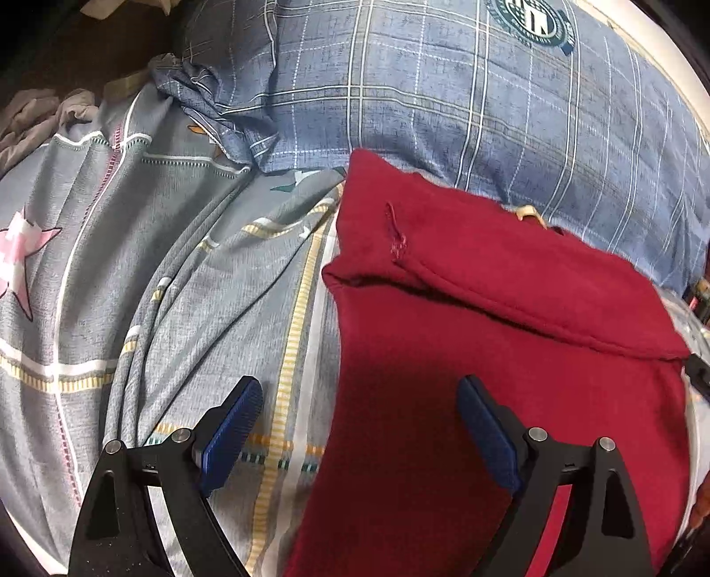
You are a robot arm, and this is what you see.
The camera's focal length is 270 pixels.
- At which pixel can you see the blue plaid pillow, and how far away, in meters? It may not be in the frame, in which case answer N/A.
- (443, 88), 0.250 m
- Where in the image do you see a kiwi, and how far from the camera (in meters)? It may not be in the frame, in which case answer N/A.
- N/A
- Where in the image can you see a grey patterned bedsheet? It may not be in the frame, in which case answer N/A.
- (133, 266)
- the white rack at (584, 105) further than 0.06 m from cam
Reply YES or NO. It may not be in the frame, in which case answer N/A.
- N/A
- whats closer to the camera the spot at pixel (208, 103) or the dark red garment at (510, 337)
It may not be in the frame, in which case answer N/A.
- the dark red garment at (510, 337)
